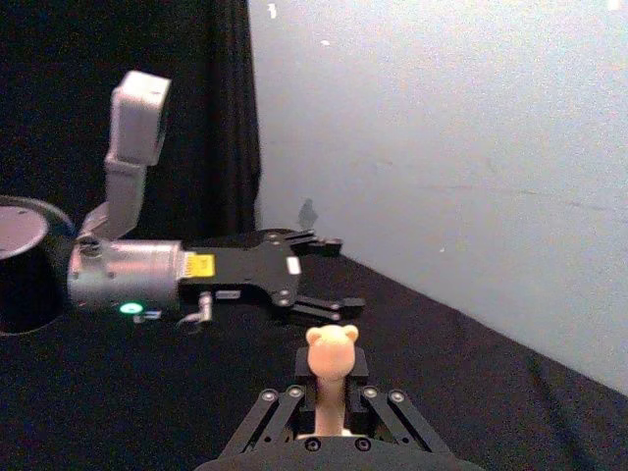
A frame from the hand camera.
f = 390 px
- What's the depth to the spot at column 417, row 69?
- Roughly 52.7 centimeters.
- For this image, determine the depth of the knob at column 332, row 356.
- Roughly 13.8 centimeters.
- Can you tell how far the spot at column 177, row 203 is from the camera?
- Roughly 92.0 centimeters.
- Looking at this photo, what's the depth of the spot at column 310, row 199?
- Roughly 79.3 centimeters.
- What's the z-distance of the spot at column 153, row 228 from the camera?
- Roughly 90.9 centimeters.
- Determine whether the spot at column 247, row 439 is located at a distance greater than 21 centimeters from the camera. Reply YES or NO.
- NO.
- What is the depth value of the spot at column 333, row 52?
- Roughly 66.4 centimeters.
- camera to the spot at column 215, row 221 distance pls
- Roughly 97.3 centimeters.
